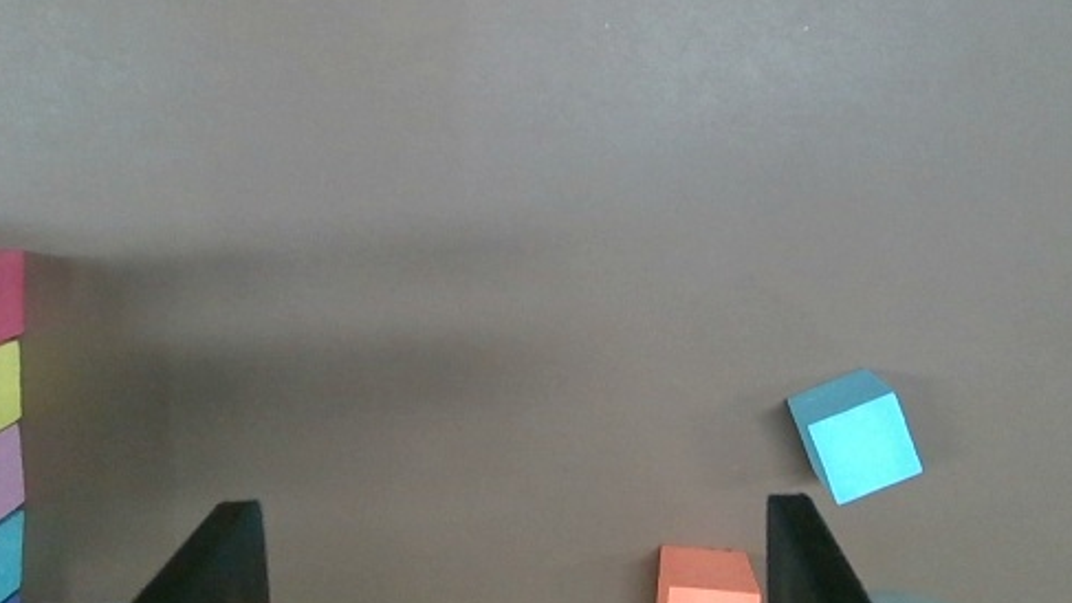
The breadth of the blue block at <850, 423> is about 7 cm.
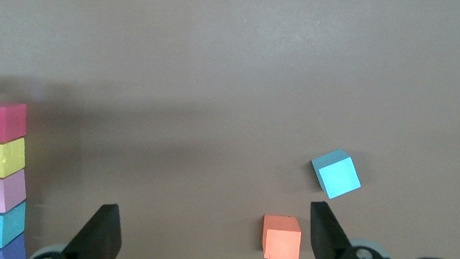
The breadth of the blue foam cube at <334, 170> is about 7 cm.
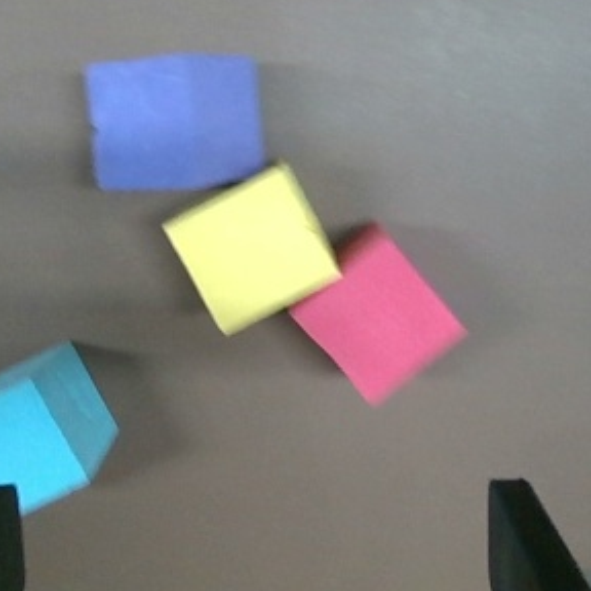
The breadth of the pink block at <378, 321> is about 6 cm.
